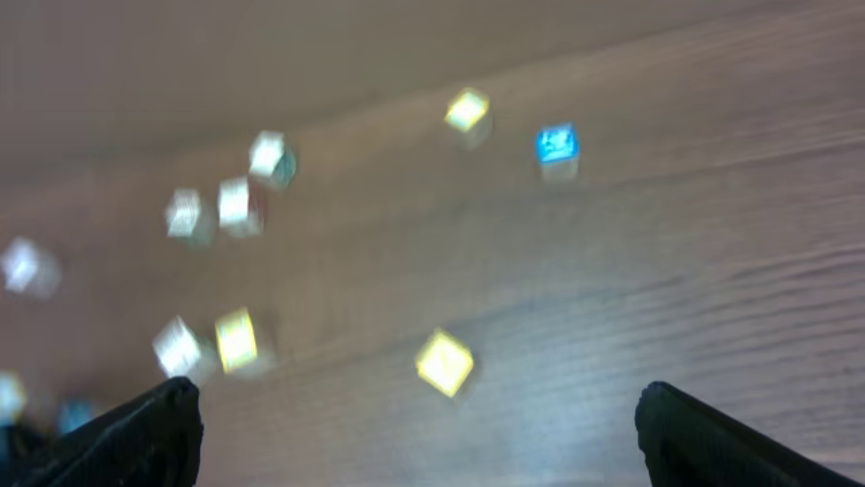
From the end effector fingertips to the blue-faced cube at (557, 142) it is 0.300 m.
Distance from the fingertips to the whitish acorn cube at (442, 360): 0.206 m.
